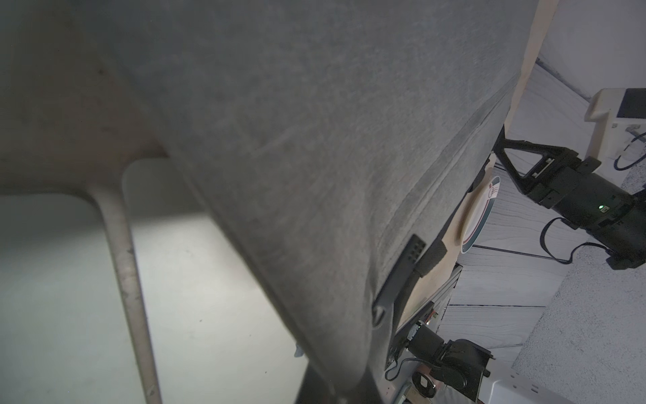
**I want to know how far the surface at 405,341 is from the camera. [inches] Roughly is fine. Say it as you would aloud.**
nineteen inches

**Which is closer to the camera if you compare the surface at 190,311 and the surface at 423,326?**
the surface at 190,311

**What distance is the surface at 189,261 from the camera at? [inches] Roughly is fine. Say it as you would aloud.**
four inches

